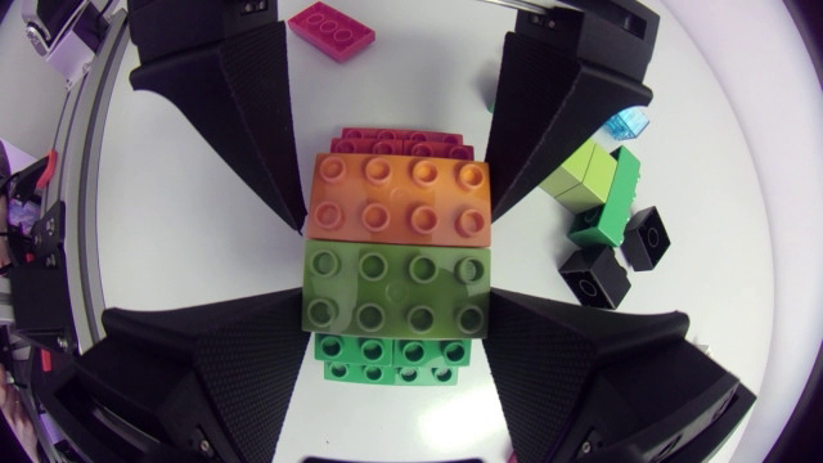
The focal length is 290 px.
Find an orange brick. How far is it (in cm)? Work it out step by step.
Pixel: (399, 199)
Edges: (312, 195), (489, 204)
Size in the image = √((489 - 312)² + (204 - 195)²) = 177 px
Physical size ≈ 6.7 cm
Depth = focal length × physical size / size in the image = 290 × 6.7 / 177 = 11.0 cm
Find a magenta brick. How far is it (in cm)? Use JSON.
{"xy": [322, 25], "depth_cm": 16.8}
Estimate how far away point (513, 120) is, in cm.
8.8
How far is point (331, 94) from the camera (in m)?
0.170
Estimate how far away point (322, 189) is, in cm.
10.6
